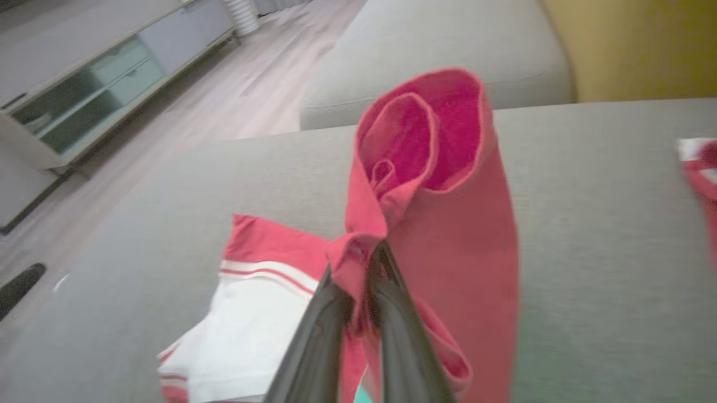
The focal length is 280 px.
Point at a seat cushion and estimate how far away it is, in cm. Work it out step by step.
Location: (406, 38)
Opposite edges: (319, 66), (558, 42)
Apparent span = sqrt((558 - 319)^2 + (66 - 42)^2) = 240 px
Actual span: about 51.3 cm
Distance = focal length * actual span / apparent span = 280 * 51.3 / 240 = 59.9 cm
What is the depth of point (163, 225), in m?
0.403
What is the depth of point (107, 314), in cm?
33.0
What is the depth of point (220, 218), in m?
0.367
